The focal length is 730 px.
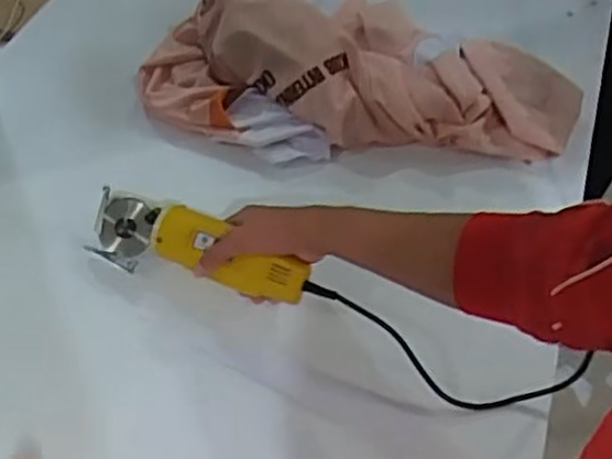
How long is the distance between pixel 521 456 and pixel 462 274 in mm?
210

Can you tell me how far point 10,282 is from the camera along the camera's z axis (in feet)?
2.587

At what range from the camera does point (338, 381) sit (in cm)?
73.1

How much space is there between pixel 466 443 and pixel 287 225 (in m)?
0.266

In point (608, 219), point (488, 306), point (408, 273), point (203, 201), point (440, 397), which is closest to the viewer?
point (608, 219)

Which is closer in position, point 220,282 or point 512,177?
point 220,282

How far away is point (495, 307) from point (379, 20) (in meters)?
0.494

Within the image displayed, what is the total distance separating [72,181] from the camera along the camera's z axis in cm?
84.5

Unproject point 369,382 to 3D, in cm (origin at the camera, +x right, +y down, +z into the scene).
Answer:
(6.1, 15.2, 73.8)

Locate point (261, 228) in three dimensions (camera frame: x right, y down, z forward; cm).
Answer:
(-4.5, -0.1, 72.4)

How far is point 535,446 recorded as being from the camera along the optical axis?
715mm

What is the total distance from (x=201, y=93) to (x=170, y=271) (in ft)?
0.871

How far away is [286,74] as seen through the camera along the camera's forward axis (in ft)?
2.968

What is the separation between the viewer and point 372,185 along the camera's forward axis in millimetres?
922

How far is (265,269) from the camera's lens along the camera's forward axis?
74.2 cm

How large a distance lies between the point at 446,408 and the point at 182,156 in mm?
421

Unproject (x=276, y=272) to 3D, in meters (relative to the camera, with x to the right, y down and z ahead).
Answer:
(-0.031, 0.044, 0.744)

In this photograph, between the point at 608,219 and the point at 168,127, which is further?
the point at 168,127

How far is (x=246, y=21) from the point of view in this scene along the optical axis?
36.93 inches

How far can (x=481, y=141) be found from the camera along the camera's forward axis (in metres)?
0.940

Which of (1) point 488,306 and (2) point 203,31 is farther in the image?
(2) point 203,31

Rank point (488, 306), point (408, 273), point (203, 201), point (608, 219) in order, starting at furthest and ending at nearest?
point (203, 201), point (408, 273), point (488, 306), point (608, 219)

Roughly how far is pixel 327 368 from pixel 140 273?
21.9 centimetres
